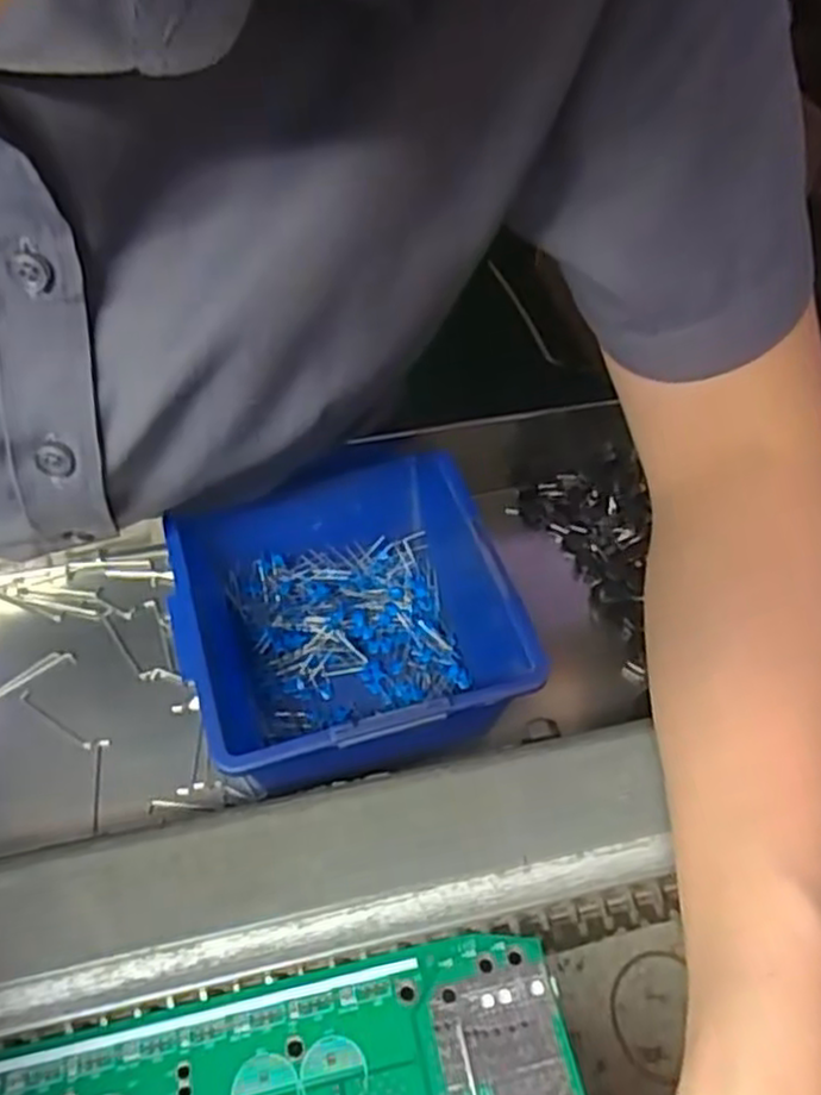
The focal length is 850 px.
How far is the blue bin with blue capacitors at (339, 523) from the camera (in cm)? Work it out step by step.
Opposite edges: (185, 679), (503, 566)
Actual size ≈ 13.5 cm
Size in the image = sqrt((503 - 185)^2 + (679 - 566)^2) = 337 px
Distance from the camera = focal length * actual size / size in the image = 850 * 13.5 / 337 = 34.1 cm
